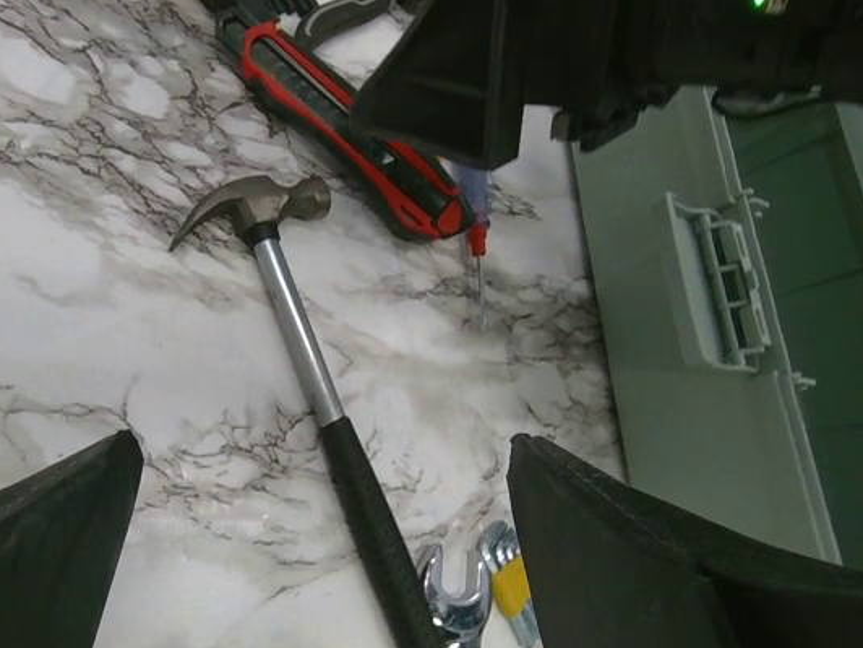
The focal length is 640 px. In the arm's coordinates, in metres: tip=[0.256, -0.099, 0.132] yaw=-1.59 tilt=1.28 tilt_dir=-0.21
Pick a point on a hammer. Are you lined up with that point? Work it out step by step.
Hammer: pixel (253, 202)
Going straight down, the gripper lands at: (172, 512)
Gap right in the picture ~ 0.017 m
Gap up in the picture ~ 0.134 m
Picture right, in the arm's axes = (cos(yaw), sin(yaw)) = (cos(-1.59), sin(-1.59)) = (-0.019, -1.000)
Picture up, in the arm's axes = (-sin(yaw), cos(yaw)) = (1.000, -0.019)
Move = gap right * picture right + gap up * picture up = 0.017 * (-0.019, -1.000) + 0.134 * (1.000, -0.019) = (0.134, -0.020) m
Target = tip + move = (0.256, -0.099) + (0.134, -0.020) = (0.390, -0.119) m
Length of the move = sqrt(0.134**2 + (-0.020)**2) = 0.135 m
Lined up (within 0.02 m)? 0.135 >= 0.02, so no
